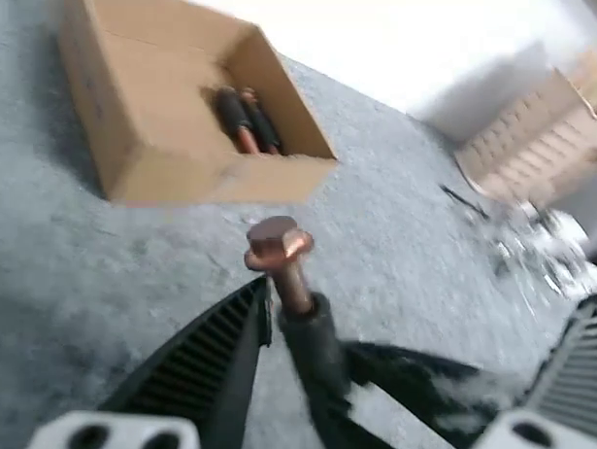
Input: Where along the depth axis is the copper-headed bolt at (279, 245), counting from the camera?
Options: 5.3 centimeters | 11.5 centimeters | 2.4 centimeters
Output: 11.5 centimeters
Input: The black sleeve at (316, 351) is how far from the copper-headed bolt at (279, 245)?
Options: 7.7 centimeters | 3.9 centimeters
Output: 3.9 centimeters
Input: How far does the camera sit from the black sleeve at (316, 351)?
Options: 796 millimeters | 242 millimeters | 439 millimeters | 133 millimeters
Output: 133 millimeters
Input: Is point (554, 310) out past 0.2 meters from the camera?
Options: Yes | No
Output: Yes
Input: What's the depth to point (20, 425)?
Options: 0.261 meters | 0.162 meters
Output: 0.162 meters
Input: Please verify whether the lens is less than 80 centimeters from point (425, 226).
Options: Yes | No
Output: Yes
